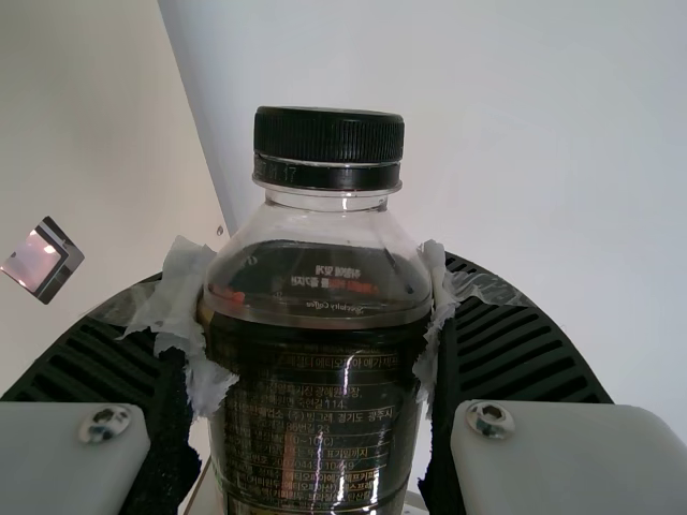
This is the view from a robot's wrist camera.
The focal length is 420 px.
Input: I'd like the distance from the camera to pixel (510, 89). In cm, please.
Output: It's roughly 38.5 cm from the lens.
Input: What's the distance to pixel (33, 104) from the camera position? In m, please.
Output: Maybe 0.289 m.
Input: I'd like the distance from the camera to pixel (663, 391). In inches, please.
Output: Maybe 26.7 in.
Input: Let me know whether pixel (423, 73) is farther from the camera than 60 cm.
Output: No.
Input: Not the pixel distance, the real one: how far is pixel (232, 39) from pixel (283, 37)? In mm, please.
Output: Straight line: 58 mm.
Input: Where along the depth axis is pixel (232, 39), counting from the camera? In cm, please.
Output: The camera is 42.9 cm from pixel (232, 39).
